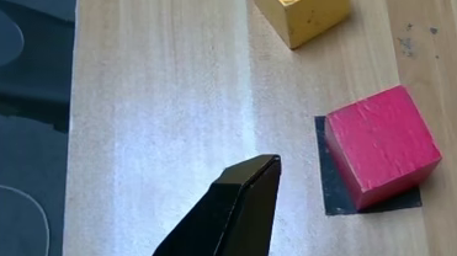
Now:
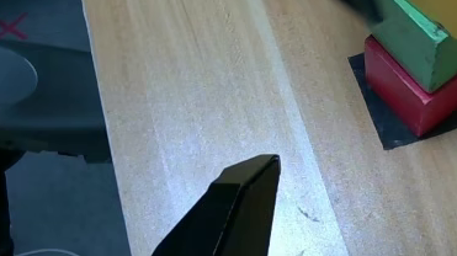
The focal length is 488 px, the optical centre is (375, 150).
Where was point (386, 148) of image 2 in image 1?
[327, 213]
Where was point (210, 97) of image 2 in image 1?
[176, 126]
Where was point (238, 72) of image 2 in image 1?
[209, 107]
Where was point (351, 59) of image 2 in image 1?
[317, 119]
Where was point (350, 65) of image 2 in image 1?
[314, 124]
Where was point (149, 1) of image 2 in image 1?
[142, 17]
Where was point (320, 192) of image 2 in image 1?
hidden
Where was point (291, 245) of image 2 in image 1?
out of view
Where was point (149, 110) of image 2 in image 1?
[116, 124]
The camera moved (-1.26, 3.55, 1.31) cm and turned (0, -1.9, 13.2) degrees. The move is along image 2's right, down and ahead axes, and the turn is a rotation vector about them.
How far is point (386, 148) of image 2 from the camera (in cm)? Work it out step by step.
Same point in image 1: (327, 213)
Lens distortion: small
Without the rotation = (327, 213) rotated by (0, 1.9, -13.2) degrees = (359, 220)
Shift in y = 220 - 148 = 72 px
Pixels from centre = 220 - 150 = 70 px
Depth = (focal length · move down - pixels from centre · move ahead) / shift = (488 · 3.55 - 70 · 1.31) / 72 = (1732.4 - 91.7) / 72 = 1640.7 / 72 = 22.8 cm
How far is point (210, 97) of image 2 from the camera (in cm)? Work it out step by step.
Same point in image 1: (176, 126)
Lens distortion: small
Without the rotation = (176, 126) rotated by (0, 1.9, -13.2) degrees = (194, 170)
Shift in y = 170 - 97 = 73 px
Pixels from centre = 170 - 150 = 20 px
Depth = (focal length · move down - pixels from centre · move ahead) / shift = (488 · 3.55 - 20 · 1.31) / 73 = (1732.4 - 26.2) / 73 = 1706.2 / 73 = 23.4 cm
